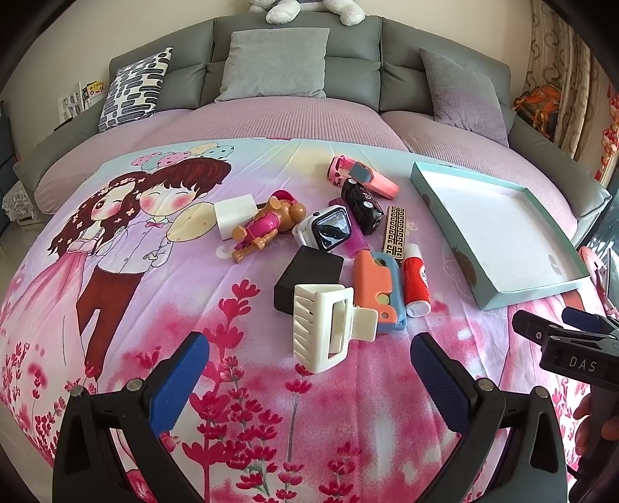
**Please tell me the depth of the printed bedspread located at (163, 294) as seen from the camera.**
0.180m

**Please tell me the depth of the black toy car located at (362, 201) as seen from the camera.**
0.234m

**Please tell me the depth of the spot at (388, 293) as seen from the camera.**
0.174m

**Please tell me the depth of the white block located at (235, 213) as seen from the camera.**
0.219m

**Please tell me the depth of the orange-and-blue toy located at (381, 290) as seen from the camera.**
0.175m

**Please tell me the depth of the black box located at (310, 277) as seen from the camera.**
0.170m

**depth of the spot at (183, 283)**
0.190m

